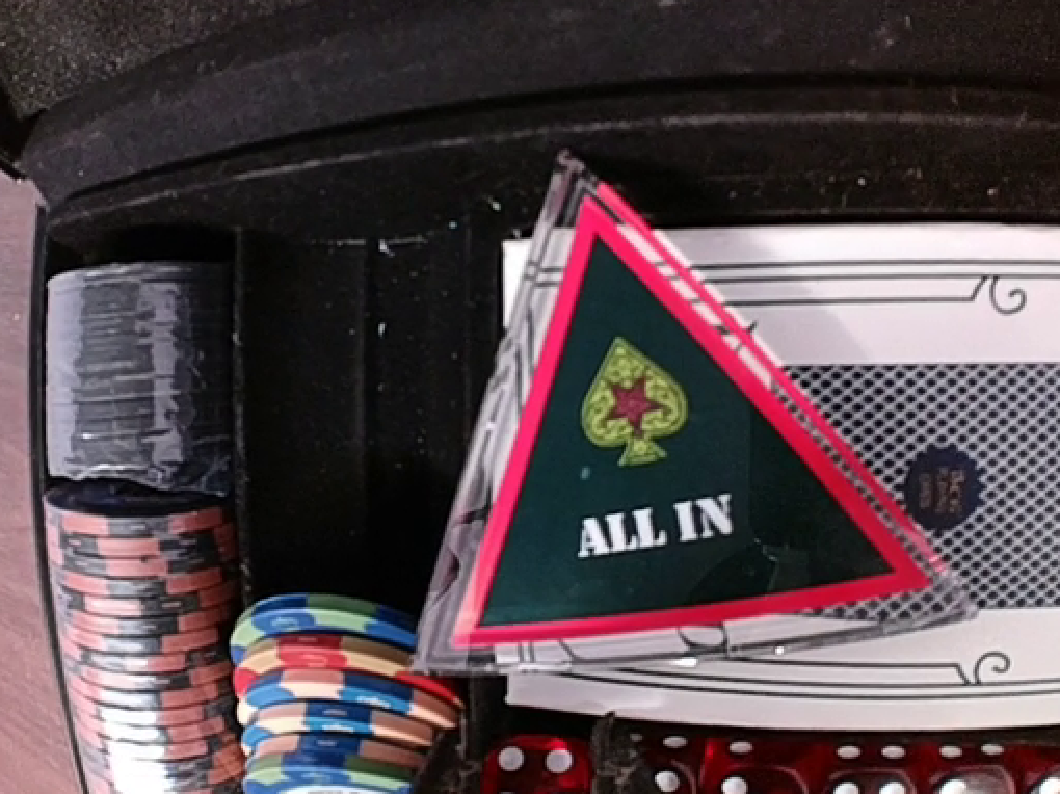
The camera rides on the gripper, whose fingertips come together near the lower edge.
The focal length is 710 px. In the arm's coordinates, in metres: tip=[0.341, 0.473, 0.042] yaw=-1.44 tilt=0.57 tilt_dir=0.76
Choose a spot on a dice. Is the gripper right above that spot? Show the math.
Dice: at (535, 774)
Spot straight below the gripper: (535, 757)
Error right in the image ≈ 0.001 m
Error up in the image ≈ -0.002 m
Image right, in the arm's axes = (cos(yaw), sin(yaw)) = (cos(-1.44), sin(-1.44)) = (0.130, -0.991)
Image up, in the arm's axes = (-sin(yaw), cos(yaw)) = (0.991, 0.130)
Move = error right × image right + error up × image up = 0.001 × (0.130, -0.991) + (-0.002) × (0.991, 0.130) = (-0.002, -0.001) m
Goal = tip + move = (0.341, 0.473) + (-0.002, -0.001) = (0.339, 0.472) m
Distance to move = √((-0.002)² + (-0.001)²) = 0.002 m
Lined up (within 0.02 m)? 0.002 < 0.02, so yes
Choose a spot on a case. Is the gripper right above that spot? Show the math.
Case: at (350, 146)
Spot straight below the gripper: (535, 757)
Error right in the image ≈ -0.017 m
Error up in the image ≈ 0.085 m
Image right, in the arm's axes = (cos(yaw), sin(yaw)) = (cos(-1.44), sin(-1.44)) = (0.130, -0.991)
Image up, in the arm's axes = (-sin(yaw), cos(yaw)) = (0.991, 0.130)
Move = error right × image right + error up × image up = -0.017 × (0.130, -0.991) + 0.085 × (0.991, 0.130) = (0.082, 0.028) m
Goal = tip + move = (0.341, 0.473) + (0.082, 0.028) = (0.423, 0.501) m
Distance to move = √(0.082² + 0.028²) = 0.087 m
Lined up (within 0.02 m)? 0.087 ≥ 0.02, so no
